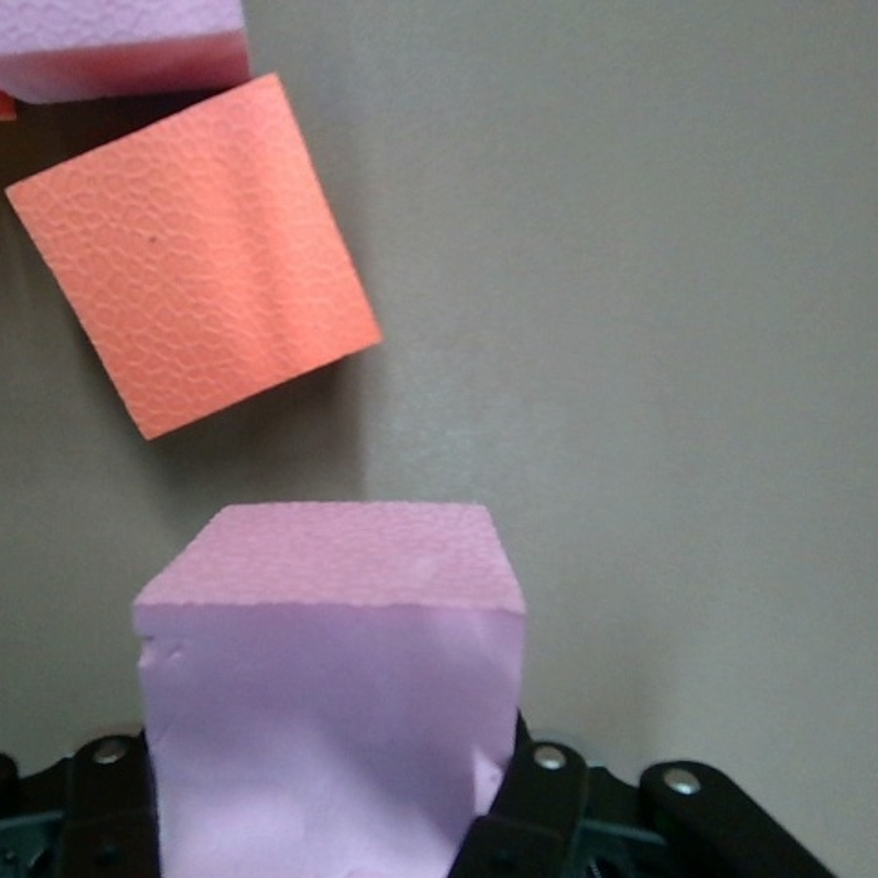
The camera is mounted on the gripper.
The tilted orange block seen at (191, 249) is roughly fifty-seven millimetres across.
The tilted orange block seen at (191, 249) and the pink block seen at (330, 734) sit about ninety-nine millimetres from each other.
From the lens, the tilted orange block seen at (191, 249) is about one hundred forty-eight millimetres away.
